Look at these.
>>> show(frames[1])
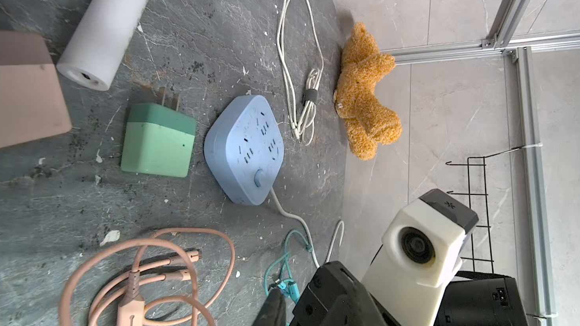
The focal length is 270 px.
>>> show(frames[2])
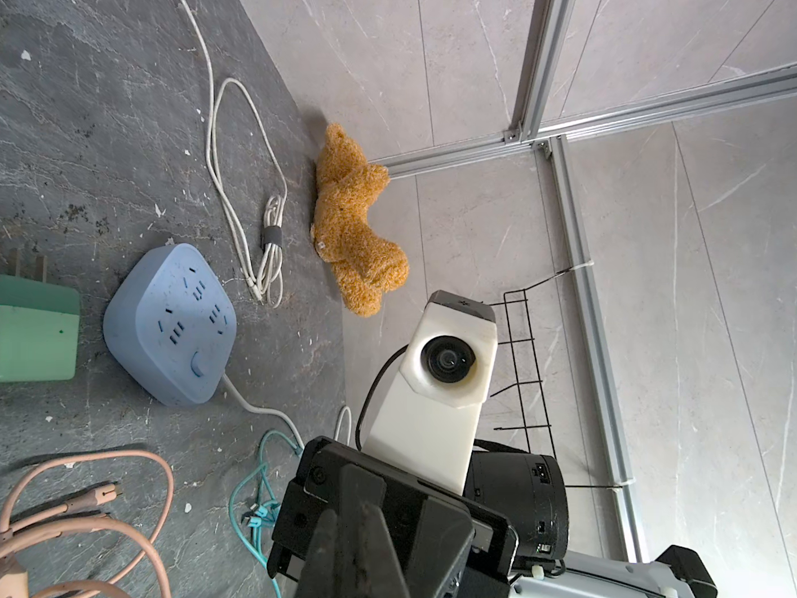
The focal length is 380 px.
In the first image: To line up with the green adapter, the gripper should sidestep left.
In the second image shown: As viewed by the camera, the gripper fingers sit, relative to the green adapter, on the right.
